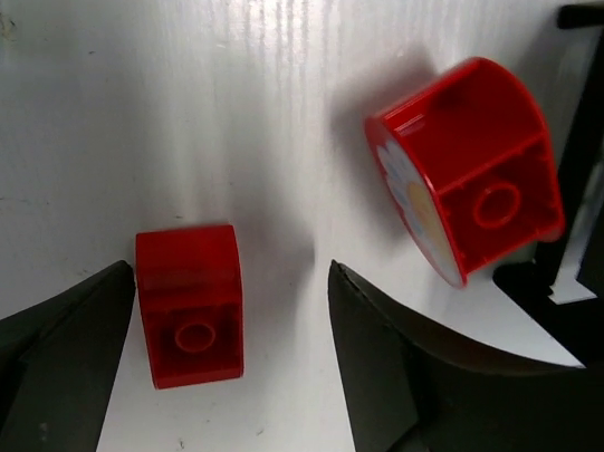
Should a gripper that must stay clear of the rounded red brick at (466, 166) avoid moving right from the small red brick at (189, 306), as seen by the camera? Format: JSON Answer: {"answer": "yes"}
Put a dot at the midpoint of the small red brick at (189, 306) and the rounded red brick at (466, 166): is the rounded red brick at (466, 166) to the dot's right or left? Format: JSON Answer: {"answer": "right"}
